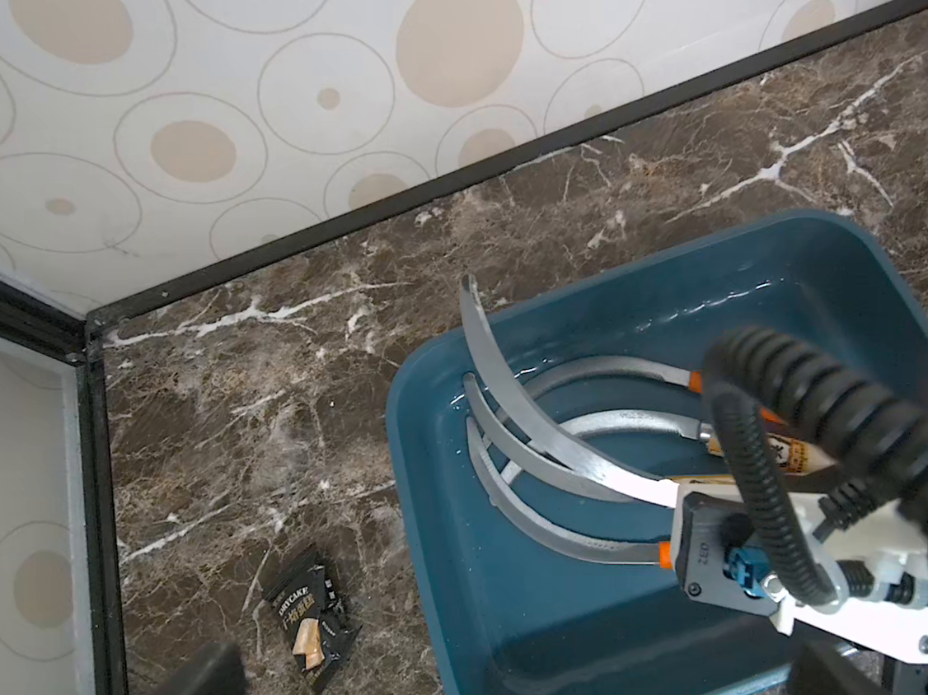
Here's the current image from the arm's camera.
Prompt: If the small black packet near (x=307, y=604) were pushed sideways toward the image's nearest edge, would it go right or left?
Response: Left.

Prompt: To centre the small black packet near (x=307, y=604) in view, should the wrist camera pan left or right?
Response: Left.

